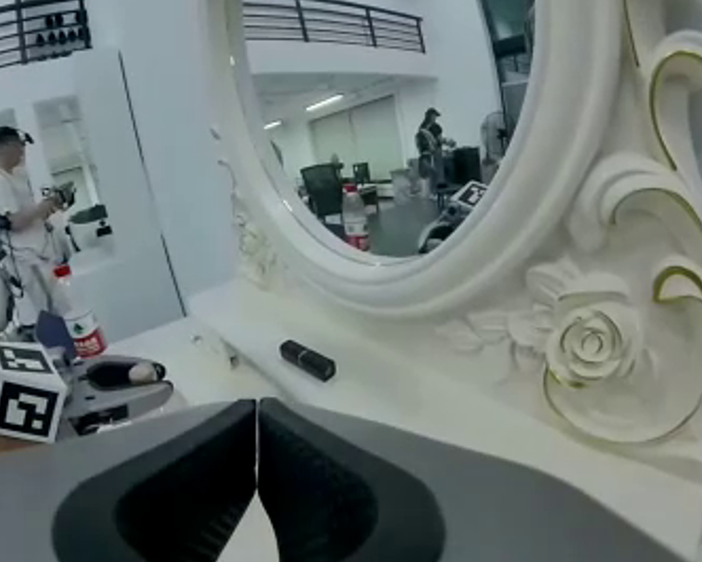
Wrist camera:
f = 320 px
The spot at pixel (98,370) is at a depth of 29.1cm.
By my estimate, the spot at pixel (96,106) is 110.5cm from the camera.
The distance from the camera to the spot at pixel (58,87) comes out to 200.6cm.
Measured from the camera, the spot at pixel (43,41) sits behind the spot at pixel (453,417) by 153.1cm.
Seen from the camera, the spot at pixel (132,146) lies at a depth of 127.7cm.
The distance from the spot at pixel (43,41) to the spot at pixel (453,417) is 449.7cm.
